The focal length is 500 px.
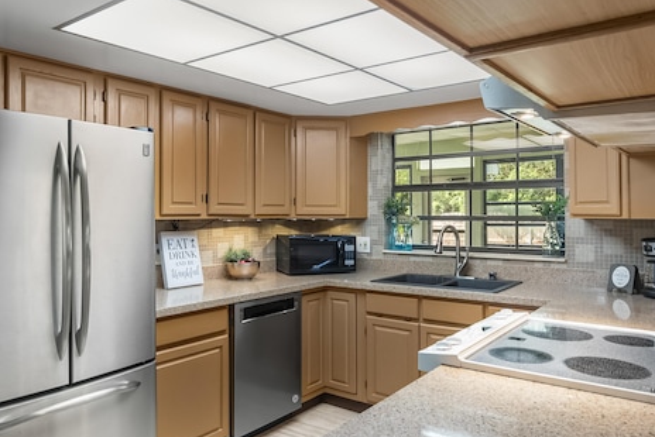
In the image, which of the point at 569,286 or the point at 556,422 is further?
the point at 569,286

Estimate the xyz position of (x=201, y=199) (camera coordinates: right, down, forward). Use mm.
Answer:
(-798, -121, 3133)

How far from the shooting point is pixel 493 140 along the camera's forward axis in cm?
368

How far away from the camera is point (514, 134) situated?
3.59 metres

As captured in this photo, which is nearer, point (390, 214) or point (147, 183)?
point (147, 183)

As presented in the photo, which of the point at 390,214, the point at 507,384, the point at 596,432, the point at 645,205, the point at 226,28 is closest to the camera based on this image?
the point at 596,432

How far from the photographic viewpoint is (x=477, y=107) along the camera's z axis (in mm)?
3392

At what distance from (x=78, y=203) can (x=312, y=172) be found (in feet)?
7.05

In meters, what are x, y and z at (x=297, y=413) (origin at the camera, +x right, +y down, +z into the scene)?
(-0.21, 1.33, 3.45)

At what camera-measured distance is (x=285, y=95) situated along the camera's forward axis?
126 inches

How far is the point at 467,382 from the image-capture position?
1.36 meters

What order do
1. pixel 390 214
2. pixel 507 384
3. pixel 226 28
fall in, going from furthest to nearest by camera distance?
pixel 390 214, pixel 226 28, pixel 507 384

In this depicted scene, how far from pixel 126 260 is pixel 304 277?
174 centimetres

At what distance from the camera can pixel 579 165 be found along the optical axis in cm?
291

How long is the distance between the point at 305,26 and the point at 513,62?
119 cm

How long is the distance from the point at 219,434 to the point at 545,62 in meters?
2.59

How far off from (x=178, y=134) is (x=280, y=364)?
5.16 ft

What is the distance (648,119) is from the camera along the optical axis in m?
1.54

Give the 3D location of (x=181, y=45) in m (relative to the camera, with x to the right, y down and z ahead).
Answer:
(-0.66, -0.78, 2.23)

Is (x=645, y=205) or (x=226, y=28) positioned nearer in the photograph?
(x=226, y=28)

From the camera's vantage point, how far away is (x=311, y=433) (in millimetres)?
3177

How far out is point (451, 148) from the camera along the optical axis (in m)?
3.91

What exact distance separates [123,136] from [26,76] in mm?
656
